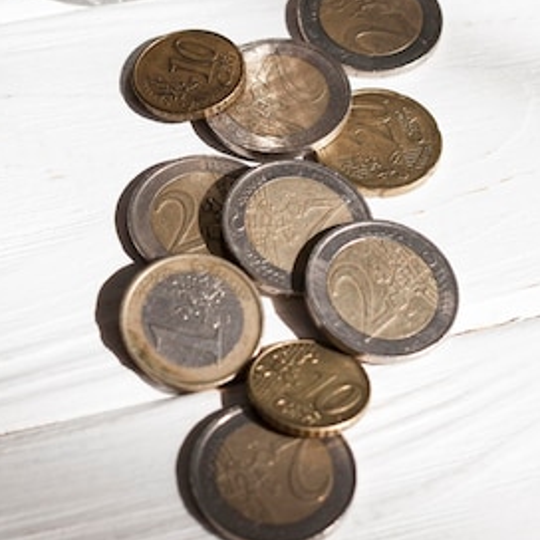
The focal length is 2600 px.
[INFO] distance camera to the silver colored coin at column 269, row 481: 40 cm
